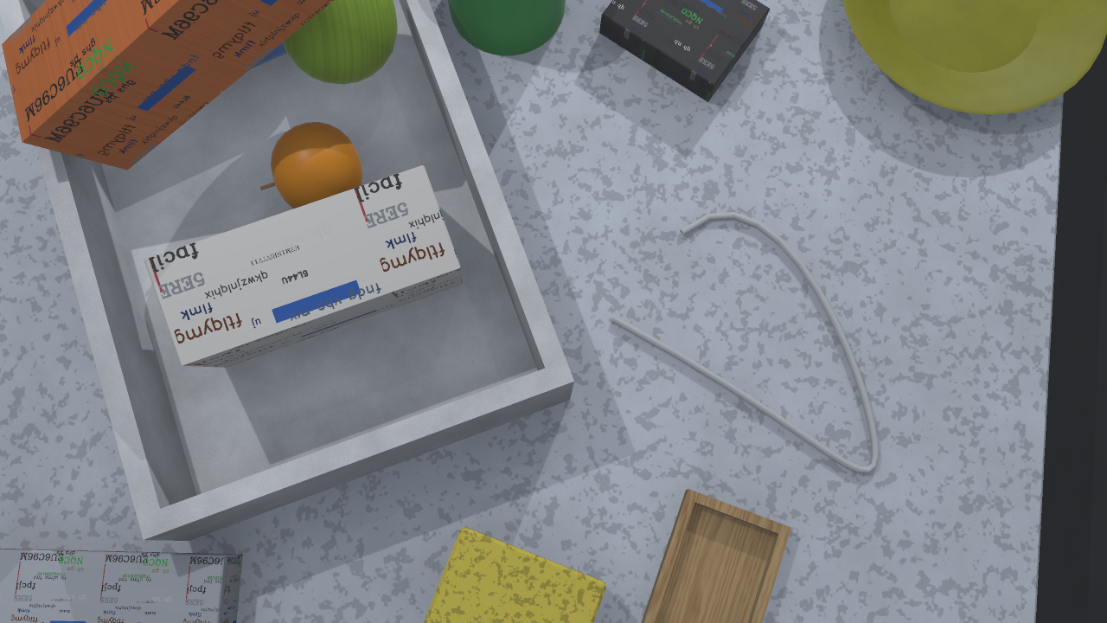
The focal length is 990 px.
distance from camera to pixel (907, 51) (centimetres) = 71.1
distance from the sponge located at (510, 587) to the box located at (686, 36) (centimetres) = 38.8
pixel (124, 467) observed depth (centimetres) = 56.4
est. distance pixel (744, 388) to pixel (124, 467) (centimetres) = 38.6
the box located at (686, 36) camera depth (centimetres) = 68.7
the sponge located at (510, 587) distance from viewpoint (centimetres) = 58.6
